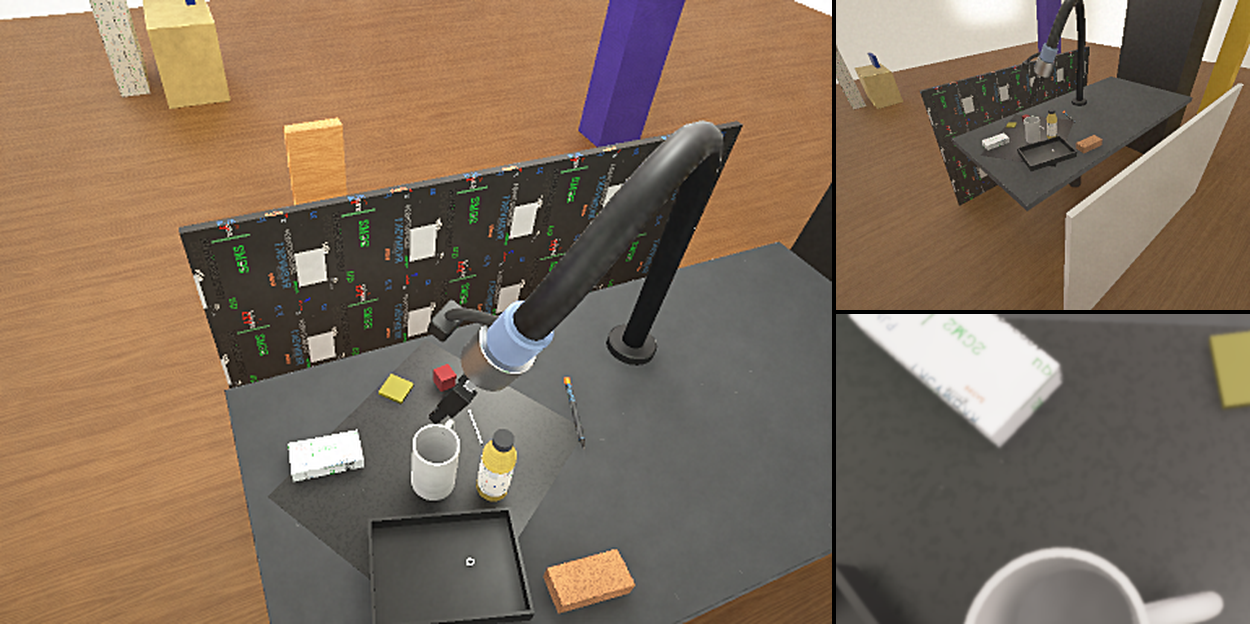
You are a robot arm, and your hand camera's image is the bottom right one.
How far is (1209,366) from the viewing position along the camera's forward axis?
1.101ft

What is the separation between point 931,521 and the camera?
33.5cm

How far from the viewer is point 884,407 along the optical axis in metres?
0.35

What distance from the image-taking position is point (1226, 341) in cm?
33.0

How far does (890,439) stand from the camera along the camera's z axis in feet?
1.15

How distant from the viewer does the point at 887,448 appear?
13.71 inches

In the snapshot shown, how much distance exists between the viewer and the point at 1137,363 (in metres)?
0.34

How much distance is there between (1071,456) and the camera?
0.33 metres
